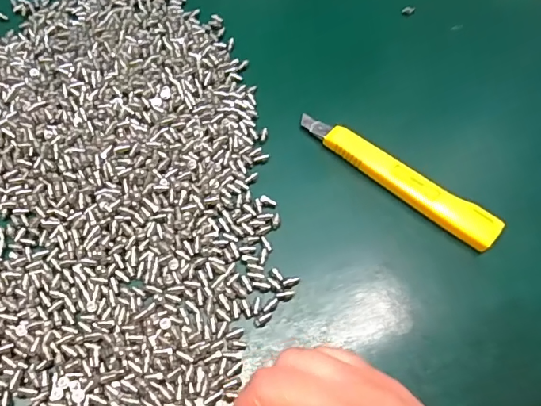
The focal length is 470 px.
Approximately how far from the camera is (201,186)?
28.5 cm

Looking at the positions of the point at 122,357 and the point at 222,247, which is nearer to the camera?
the point at 122,357

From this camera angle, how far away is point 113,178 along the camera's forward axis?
0.901 ft

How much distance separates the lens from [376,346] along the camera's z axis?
25.7 cm

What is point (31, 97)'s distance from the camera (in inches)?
11.51

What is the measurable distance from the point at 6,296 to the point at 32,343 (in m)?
0.03

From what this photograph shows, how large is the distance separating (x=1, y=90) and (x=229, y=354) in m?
0.23

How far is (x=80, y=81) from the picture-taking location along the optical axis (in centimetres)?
30.2

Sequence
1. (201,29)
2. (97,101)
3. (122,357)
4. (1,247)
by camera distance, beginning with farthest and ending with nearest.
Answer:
1. (201,29)
2. (97,101)
3. (1,247)
4. (122,357)

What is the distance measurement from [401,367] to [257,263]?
0.09 metres

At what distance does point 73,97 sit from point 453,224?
248 millimetres

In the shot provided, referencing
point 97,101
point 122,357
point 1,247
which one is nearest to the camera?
point 122,357

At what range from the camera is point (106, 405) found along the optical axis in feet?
0.71

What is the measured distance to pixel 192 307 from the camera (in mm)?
252

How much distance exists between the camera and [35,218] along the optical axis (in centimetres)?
26.4

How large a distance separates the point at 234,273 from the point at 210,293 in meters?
0.02

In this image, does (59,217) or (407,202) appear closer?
(59,217)

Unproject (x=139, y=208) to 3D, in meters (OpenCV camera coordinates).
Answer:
(-0.080, 0.003, 0.272)

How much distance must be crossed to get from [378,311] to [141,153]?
165mm

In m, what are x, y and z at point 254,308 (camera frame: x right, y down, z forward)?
(-0.010, 0.059, 0.257)

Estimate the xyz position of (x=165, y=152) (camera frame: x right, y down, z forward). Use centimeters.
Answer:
(-6.6, -3.1, 28.6)

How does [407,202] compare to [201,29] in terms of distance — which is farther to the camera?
[201,29]

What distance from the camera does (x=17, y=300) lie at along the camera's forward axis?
238mm
